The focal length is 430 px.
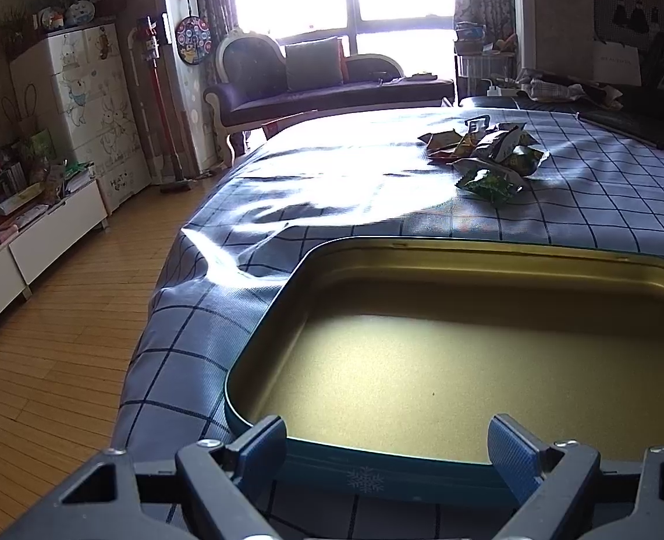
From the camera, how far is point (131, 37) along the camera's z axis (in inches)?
91.36

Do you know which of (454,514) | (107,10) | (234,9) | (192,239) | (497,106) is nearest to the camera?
(454,514)

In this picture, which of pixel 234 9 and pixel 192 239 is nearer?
pixel 192 239

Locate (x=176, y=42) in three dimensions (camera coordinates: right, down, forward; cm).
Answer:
(-106.4, -150.3, 246.3)

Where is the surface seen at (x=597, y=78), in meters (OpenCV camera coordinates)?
(1.432, -1.129, 1.943)

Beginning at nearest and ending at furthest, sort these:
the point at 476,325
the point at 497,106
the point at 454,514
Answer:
1. the point at 454,514
2. the point at 476,325
3. the point at 497,106

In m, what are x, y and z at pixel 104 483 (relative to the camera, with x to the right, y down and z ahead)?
(-0.053, 0.045, 0.079)

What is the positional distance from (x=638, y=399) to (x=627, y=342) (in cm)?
5.3

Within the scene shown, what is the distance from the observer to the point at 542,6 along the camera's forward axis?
72.66 inches

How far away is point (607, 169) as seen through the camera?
0.434 m

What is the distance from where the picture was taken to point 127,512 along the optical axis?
0.205 feet

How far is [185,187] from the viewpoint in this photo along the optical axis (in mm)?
2664

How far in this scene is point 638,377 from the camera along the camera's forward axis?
0.204m

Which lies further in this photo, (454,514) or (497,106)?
(497,106)

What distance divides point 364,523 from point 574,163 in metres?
0.473

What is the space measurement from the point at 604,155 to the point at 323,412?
0.495 meters

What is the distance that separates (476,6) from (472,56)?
39.5 centimetres

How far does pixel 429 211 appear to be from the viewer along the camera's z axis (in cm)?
38.2

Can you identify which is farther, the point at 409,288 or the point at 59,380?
the point at 59,380

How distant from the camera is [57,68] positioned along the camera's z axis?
6.500 feet

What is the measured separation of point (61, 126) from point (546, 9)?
2.790 meters

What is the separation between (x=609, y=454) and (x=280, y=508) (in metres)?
0.161

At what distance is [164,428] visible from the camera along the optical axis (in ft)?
0.623
